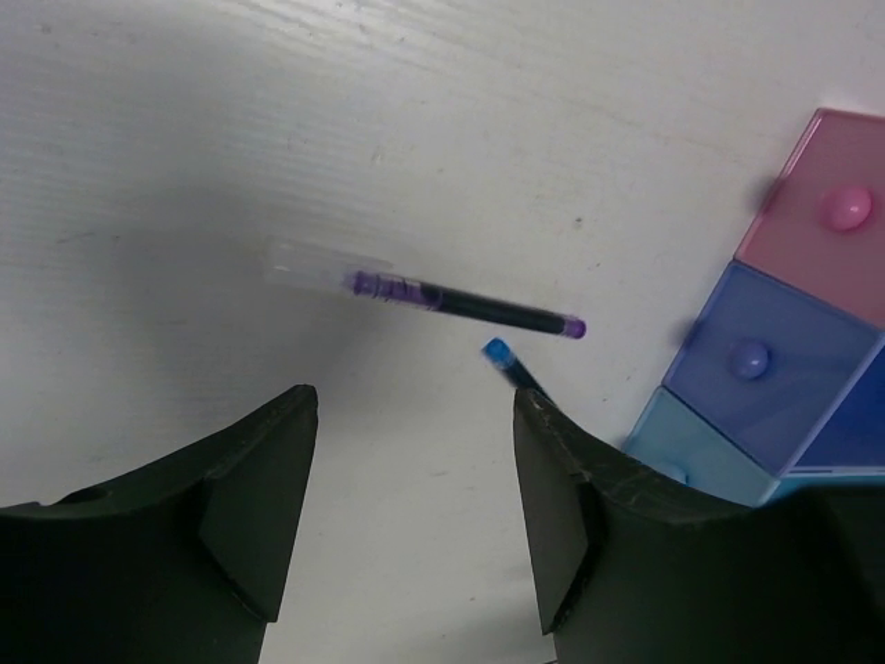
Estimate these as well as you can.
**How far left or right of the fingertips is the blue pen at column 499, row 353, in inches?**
Right by 1.3 in

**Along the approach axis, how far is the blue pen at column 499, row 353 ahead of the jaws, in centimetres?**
6.2 cm

